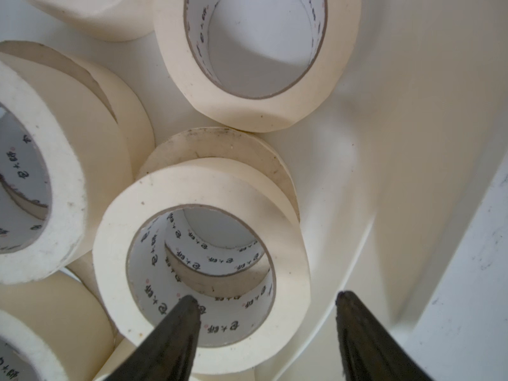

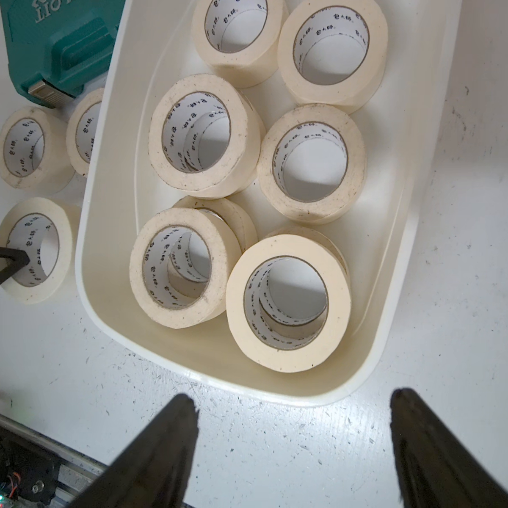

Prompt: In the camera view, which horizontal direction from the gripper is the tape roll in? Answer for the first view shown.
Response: left

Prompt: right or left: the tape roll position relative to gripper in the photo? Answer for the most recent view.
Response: right

